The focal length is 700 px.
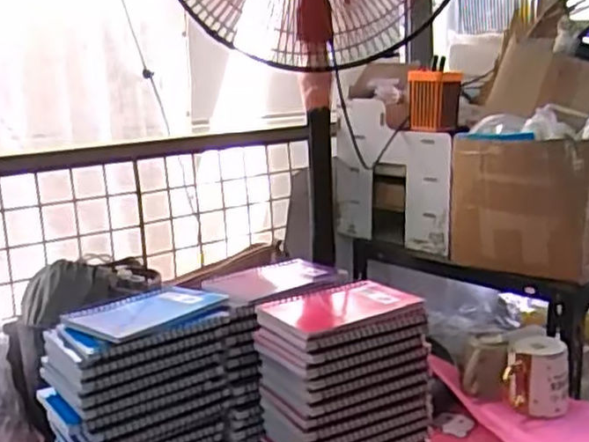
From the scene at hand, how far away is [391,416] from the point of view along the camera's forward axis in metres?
0.631

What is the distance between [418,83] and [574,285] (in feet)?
1.394

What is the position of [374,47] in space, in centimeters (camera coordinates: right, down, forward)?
(10.3, -22.5, 90.4)

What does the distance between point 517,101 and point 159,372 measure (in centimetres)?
83.1

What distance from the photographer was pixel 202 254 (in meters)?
1.259

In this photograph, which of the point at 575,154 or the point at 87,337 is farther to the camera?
the point at 575,154

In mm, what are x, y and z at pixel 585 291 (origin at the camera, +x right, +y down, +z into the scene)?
(427, 104, 1045)

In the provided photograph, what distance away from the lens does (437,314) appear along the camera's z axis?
159.7 cm

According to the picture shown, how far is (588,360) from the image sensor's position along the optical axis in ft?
3.961

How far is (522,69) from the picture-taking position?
1.153 m

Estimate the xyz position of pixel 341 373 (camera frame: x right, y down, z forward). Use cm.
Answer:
(3.9, 12.7, 58.8)

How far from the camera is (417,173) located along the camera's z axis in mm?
1253

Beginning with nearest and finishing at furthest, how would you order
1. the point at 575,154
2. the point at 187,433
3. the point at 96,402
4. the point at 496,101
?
1. the point at 96,402
2. the point at 187,433
3. the point at 575,154
4. the point at 496,101

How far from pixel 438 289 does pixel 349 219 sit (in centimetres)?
32.9

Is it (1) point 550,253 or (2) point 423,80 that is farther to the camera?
(2) point 423,80

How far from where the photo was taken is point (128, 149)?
1.129m

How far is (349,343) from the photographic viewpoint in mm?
585

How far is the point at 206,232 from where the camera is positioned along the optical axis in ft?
4.132

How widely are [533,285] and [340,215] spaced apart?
44.1 cm

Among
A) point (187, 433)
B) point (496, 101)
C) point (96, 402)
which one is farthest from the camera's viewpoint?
point (496, 101)

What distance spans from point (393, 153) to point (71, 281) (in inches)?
24.34

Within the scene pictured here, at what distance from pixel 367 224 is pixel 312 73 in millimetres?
451

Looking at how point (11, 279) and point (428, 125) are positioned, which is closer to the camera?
point (11, 279)
